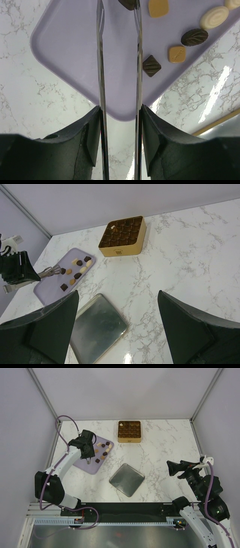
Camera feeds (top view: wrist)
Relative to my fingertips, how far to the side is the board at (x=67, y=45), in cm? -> Left by 8.7cm.
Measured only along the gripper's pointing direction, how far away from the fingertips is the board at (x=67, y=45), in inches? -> 5.1in.
